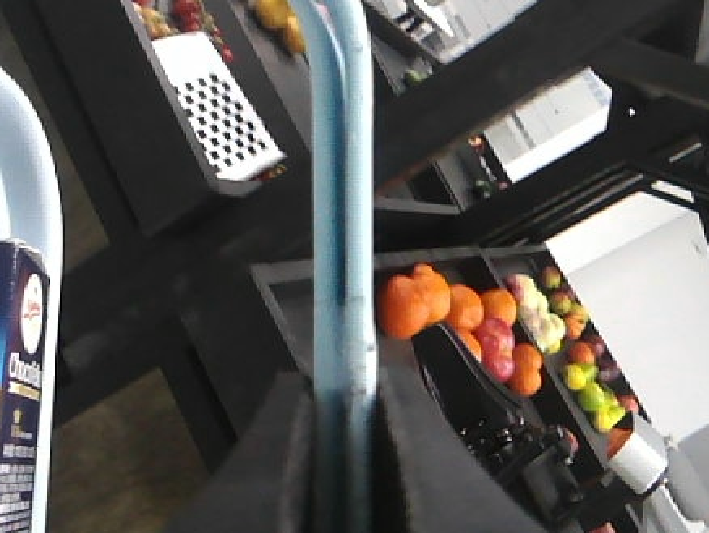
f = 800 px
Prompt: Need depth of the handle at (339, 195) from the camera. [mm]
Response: Roughly 98 mm from the viewpoint.

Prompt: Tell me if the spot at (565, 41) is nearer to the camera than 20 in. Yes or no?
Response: No.

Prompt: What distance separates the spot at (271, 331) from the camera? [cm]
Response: Its depth is about 82.8 cm.

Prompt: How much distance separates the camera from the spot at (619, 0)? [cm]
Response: The spot at (619, 0) sits about 75.4 cm away.

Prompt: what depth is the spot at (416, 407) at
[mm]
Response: Approximately 103 mm.

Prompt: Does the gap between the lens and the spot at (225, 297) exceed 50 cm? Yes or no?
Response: Yes.

